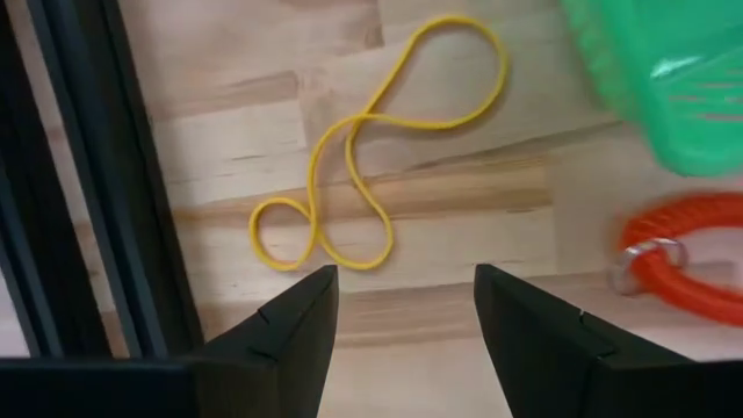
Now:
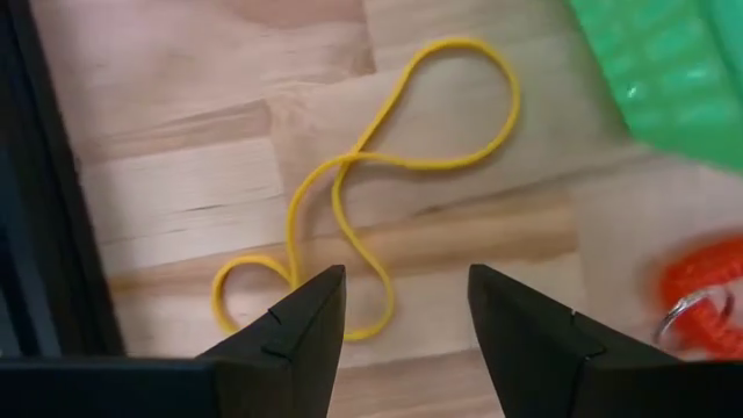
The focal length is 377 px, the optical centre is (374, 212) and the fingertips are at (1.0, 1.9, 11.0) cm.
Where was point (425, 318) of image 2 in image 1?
[421, 256]
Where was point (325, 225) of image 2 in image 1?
[339, 174]
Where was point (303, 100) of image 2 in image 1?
[324, 69]
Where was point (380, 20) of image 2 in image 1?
[389, 1]
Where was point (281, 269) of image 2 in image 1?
[303, 209]
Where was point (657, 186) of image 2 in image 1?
[627, 150]
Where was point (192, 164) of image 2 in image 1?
[237, 121]
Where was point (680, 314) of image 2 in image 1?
[637, 261]
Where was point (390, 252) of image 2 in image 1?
[391, 199]
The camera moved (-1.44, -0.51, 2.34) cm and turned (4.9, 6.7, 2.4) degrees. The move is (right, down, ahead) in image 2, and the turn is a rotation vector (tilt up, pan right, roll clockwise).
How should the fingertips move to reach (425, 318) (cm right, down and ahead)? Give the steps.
Same point in image 1: (421, 256)
Lens distortion: small
With the camera's turn undone = (421, 256) rotated by (-4.9, -6.7, -2.4) degrees = (379, 288)
Disparity in x = 379 − 425 = -46 px
Pixels from centre = 379 − 374 = 5 px
Depth = (focal length × move right − pixels from centre × move ahead) / disparity = (377 × (-1.44) − 5 × 2.34) / (-46) = (-542.88 − 11.7) / (-46) = -554.58 / (-46) = 12.1 cm
Right of the camera = (x − centre x) × depth / focal length = (425 − 374) × 12.1 / 377 = 1.6 cm
Down from the camera = (y − centre y) × depth / focal length = (318 − 212) × 12.1 / 377 = 3.4 cm
From the fingertips = (right, down, depth) − fingertips = (1.6, 3.4, 12.1) − (1.0, 1.9, 11.0) = (0.6, 1.5, 1.1) cm
Would the fingertips close on that exact spot? no
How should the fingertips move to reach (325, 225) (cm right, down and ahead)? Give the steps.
Same point in image 1: (339, 174)
Lens distortion: small
With the camera's turn undone = (339, 174) rotated by (-4.9, -6.7, -2.4) degrees = (293, 208)
Disparity in x = 293 − 325 = -32 px
Pixels from centre = 293 − 374 = -81 px
Depth = (focal length × move right − pixels from centre × move ahead) / disparity = (377 × (-1.44) − (-81) × 2.34) / (-32) = (-542.88 − (-189.54)) / (-32) = -353.34 / (-32) = 11.0 cm
Right of the camera = (x − centre x) × depth / focal length = (325 − 374) × 11.0 / 377 = -1.4 cm
Down from the camera = (y − centre y) × depth / focal length = (225 − 212) × 11.0 / 377 = 0.4 cm
From the fingertips = (right, down, depth) − fingertips = (-1.4, 0.4, 11.0) − (1.0, 1.9, 11.0) = (-2.4, -1.5, 0.0) cm
Would the fingertips close on that exact spot? maybe
